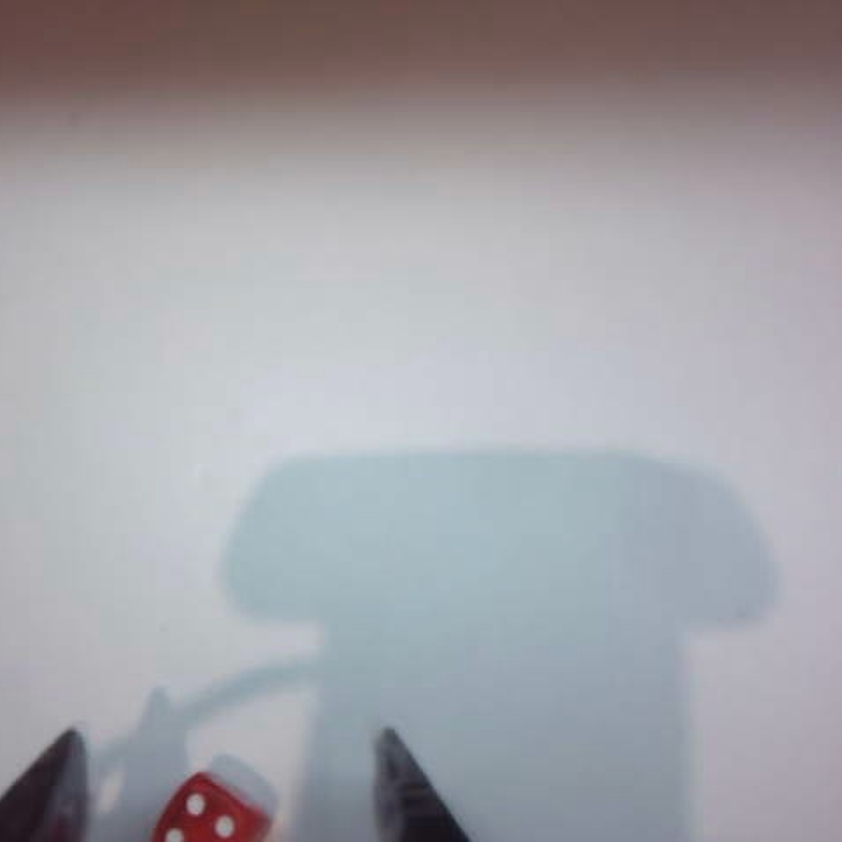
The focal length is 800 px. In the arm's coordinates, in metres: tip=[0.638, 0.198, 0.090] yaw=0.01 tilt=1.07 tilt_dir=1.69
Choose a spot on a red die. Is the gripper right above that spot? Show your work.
Red die: at (211, 813)
Going straight down, the gripper lands at: (288, 761)
Error right in the image: about -0.008 m
Error up in the image: about -0.008 m
Image right, in the arm's axes = (cos(yaw), sin(yaw)) = (cos(0.01), sin(0.01)) = (1.000, 0.010)
Image up, in the arm's axes = (-sin(yaw), cos(yaw)) = (-0.010, 1.000)
Move = error right * image right + error up * image up = -0.008 * (1.000, 0.010) + (-0.008) * (-0.010, 1.000) = (-0.008, -0.008) m
Target = tip + move = (0.638, 0.198) + (-0.008, -0.008) = (0.630, 0.190) m
Length of the move = sqrt((-0.008)^2 + (-0.008)^2) = 0.011 m
Lined up (within 0.02 m)? 0.011 < 0.02, so yes
